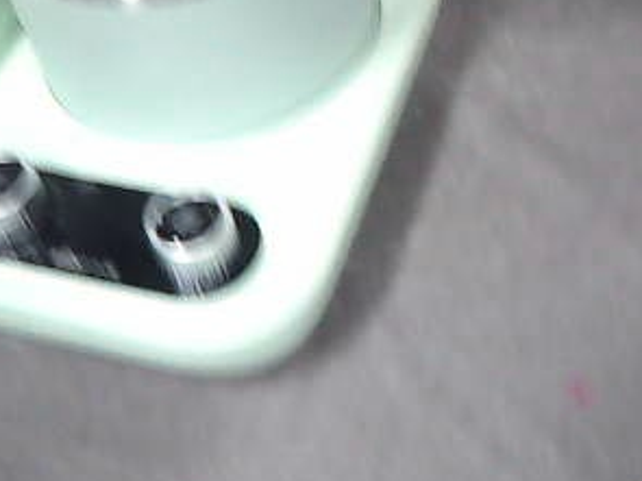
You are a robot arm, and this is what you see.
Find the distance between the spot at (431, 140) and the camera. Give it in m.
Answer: I'd estimate 0.475 meters.
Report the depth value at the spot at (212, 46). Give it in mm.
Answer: Estimated at 368 millimeters.
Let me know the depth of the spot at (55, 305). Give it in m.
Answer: About 0.371 meters from the camera.
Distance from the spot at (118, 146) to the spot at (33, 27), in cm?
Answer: Roughly 5.9 centimeters in a straight line.
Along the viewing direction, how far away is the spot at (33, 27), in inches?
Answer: It's 15.4 inches away.
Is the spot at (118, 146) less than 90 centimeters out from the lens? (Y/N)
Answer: Y
